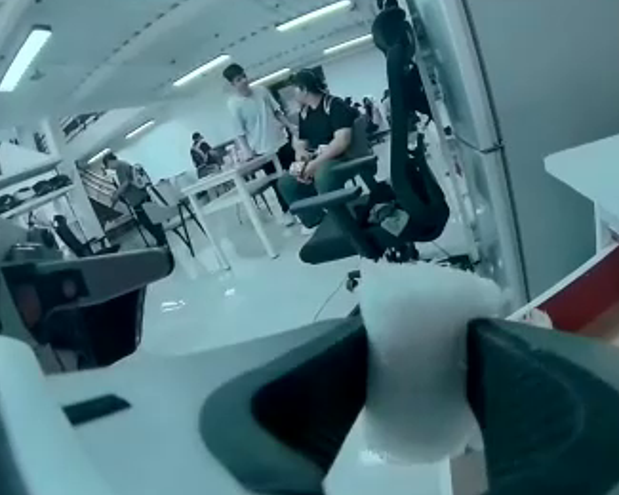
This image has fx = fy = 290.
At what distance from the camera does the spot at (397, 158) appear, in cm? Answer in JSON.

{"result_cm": 83.7}

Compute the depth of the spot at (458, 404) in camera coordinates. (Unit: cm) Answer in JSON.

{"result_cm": 9.5}

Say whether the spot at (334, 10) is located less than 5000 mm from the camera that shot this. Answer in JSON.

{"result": true}

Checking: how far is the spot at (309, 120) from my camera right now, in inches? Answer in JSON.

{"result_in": 83.6}

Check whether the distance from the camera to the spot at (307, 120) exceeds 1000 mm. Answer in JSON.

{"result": true}

